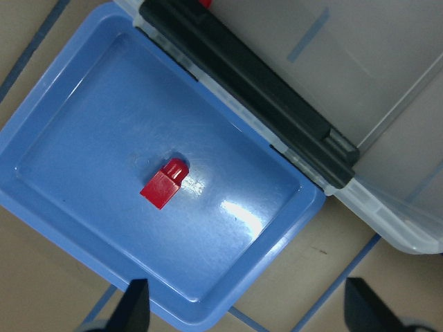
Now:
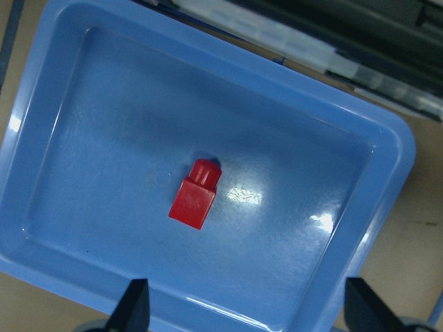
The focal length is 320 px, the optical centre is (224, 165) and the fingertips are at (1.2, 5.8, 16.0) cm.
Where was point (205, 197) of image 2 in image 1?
[171, 187]
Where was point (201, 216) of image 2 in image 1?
[164, 200]
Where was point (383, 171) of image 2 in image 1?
[300, 206]
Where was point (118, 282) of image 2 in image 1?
[81, 230]
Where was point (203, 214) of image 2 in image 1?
[166, 199]
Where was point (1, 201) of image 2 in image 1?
[9, 142]
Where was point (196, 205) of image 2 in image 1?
[163, 191]
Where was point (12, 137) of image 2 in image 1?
[39, 90]
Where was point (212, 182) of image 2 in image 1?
[180, 178]
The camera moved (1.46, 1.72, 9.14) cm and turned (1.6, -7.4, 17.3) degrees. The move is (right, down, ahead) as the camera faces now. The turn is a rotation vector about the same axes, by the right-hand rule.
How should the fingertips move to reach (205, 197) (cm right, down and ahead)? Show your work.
In image 1: (171, 187)
Lens distortion: small
Without the rotation = (171, 187) rotated by (-1.6, 7.4, -17.3) degrees = (222, 204)
Shift in x = 222 - 205 = 17 px
Pixels from centre = 222 - 224 = -2 px
Depth = (focal length × move right - pixels from centre × move ahead) / shift = (320 × 1.46 - (-2) × 9.14) / 17 = (467.2 - (-18.28)) / 17 = 485.48 / 17 = 28.6 cm
Right of the camera = (x - centre x) × depth / focal length = (205 - 224) × 28.6 / 320 = -1.7 cm
Down from the camera = (y - centre y) × depth / focal length = (197 - 165) × 28.6 / 320 = 2.9 cm
From the fingertips = (right, down, depth) - fingertips = (-1.7, 2.9, 28.6) - (1.2, 5.8, 16.0) = (-2.9, -2.9, 12.6) cm
Between the fingers? no
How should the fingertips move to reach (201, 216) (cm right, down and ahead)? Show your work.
In image 1: (164, 200)
Lens distortion: small
Without the rotation = (164, 200) rotated by (-1.6, 7.4, -17.3) degrees = (219, 218)
Shift in x = 219 - 201 = 18 px
Pixels from centre = 219 - 224 = -5 px
Depth = (focal length × move right - pixels from centre × move ahead) / shift = (320 × 1.46 - (-5) × 9.14) / 18 = (467.2 - (-45.7)) / 18 = 512.9 / 18 = 28.5 cm
Right of the camera = (x - centre x) × depth / focal length = (201 - 224) × 28.5 / 320 = -2.0 cm
Down from the camera = (y - centre y) × depth / focal length = (216 - 165) × 28.5 / 320 = 4.5 cm
From the fingertips = (right, down, depth) - fingertips = (-2.0, 4.5, 28.5) - (1.2, 5.8, 16.0) = (-3.2, -1.3, 12.5) cm
Between the fingers? no
